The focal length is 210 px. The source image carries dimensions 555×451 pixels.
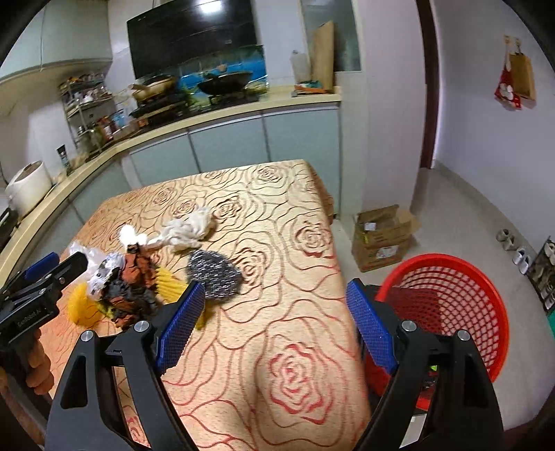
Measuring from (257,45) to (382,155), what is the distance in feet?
3.636

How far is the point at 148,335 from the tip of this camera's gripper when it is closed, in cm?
8.2

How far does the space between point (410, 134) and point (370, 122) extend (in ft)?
0.737

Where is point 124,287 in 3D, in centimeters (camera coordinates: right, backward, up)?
(-16.0, -17.7, -6.3)

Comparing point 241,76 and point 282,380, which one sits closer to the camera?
point 282,380

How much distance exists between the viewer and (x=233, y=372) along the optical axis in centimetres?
16.3

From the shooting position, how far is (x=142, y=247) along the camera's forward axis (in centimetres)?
25.2

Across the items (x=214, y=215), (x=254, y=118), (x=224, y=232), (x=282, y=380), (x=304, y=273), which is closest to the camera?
(x=282, y=380)

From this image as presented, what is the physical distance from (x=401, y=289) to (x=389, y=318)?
21.0 cm

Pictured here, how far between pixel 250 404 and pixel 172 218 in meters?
0.347

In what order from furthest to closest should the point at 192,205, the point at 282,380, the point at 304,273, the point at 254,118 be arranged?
1. the point at 254,118
2. the point at 192,205
3. the point at 304,273
4. the point at 282,380

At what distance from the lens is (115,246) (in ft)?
1.116

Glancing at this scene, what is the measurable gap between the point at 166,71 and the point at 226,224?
1452 mm

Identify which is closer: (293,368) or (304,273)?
(293,368)

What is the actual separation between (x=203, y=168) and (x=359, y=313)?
106.2cm

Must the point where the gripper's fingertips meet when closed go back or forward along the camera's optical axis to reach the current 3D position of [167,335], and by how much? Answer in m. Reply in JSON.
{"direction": "back", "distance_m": 0.061}

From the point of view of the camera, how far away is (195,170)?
1015mm

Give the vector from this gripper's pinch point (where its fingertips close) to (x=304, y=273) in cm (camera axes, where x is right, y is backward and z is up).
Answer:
(3.2, -11.6, -1.7)

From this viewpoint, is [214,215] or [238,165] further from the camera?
[238,165]

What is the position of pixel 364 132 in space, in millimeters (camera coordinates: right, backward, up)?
(362, -758, 389)

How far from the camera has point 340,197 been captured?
1239 mm

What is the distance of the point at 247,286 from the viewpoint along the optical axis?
24.3cm

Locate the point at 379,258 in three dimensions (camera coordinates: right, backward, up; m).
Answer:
(0.511, -0.961, -0.150)

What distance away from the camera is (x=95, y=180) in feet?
2.275

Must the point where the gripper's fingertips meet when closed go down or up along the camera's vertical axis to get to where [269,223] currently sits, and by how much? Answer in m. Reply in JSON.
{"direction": "up", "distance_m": 0.043}

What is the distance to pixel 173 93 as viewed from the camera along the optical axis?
965 mm

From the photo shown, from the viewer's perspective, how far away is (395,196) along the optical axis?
0.944m
